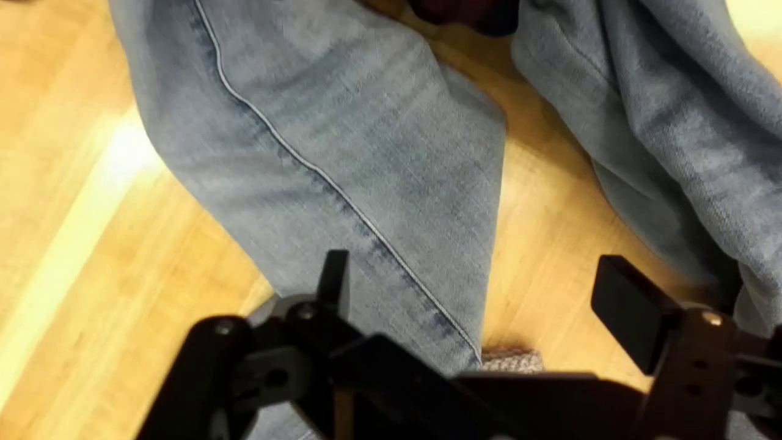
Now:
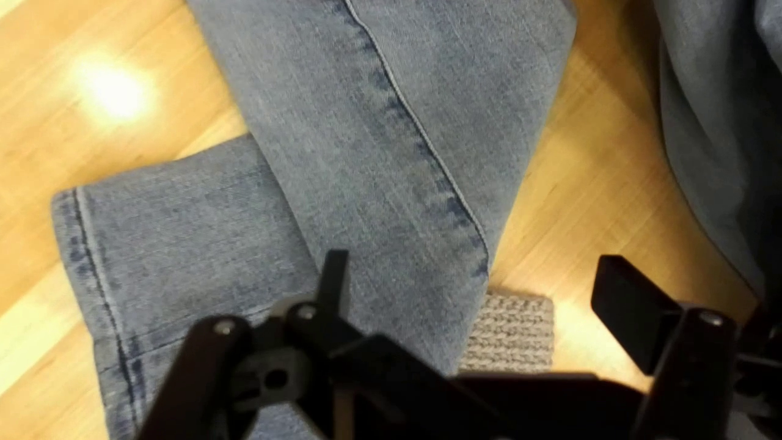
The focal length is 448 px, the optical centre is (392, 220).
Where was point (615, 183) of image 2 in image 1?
[572, 239]
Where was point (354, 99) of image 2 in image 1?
[347, 250]
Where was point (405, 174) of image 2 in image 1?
[399, 302]
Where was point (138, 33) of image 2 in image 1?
[180, 240]
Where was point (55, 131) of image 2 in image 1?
[150, 329]
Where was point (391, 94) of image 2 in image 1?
[372, 237]
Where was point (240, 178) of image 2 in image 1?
hidden
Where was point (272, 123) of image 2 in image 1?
[294, 286]
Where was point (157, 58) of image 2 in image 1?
[199, 254]
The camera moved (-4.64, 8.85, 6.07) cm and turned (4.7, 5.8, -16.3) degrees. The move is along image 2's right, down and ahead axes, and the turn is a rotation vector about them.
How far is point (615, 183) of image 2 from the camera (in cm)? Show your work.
In image 1: (572, 239)
Lens distortion: small
Without the rotation = (572, 239) rotated by (-4.7, -5.8, 16.3) degrees = (506, 317)
Parallax in y = 317 - 183 = 134 px
Pixels from centre = 317 - 220 = 97 px
Depth = (focal length · move down - pixels from centre · move ahead) / parallax = (448 · 8.85 - 97 · 6.07) / 134 = (3964.8 - 588.79) / 134 = 3376.01 / 134 = 25.2 cm
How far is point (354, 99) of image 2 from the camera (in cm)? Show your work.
In image 1: (347, 250)
Lens distortion: small
Without the rotation = (347, 250) rotated by (-4.7, -5.8, 16.3) degrees = (289, 267)
Parallax in y = 267 - 99 = 168 px
Pixels from centre = 267 - 220 = 47 px
Depth = (focal length · move down - pixels from centre · move ahead) / parallax = (448 · 8.85 - 47 · 6.07) / 168 = (3964.8 - 285.29) / 168 = 3679.51 / 168 = 21.9 cm
